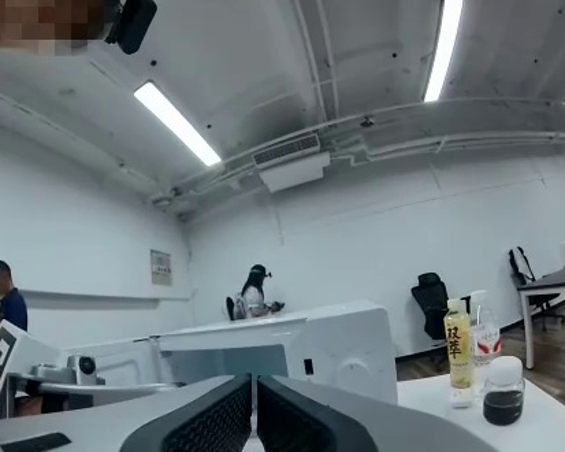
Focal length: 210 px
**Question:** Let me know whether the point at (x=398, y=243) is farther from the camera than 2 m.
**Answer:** yes

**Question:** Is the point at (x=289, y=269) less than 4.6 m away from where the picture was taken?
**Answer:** yes

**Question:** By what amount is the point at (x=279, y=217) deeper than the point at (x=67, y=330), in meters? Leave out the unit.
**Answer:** 2.09

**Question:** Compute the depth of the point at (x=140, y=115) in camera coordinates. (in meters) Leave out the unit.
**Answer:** 2.00

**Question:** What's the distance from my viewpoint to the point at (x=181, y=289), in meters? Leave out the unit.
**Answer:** 3.03

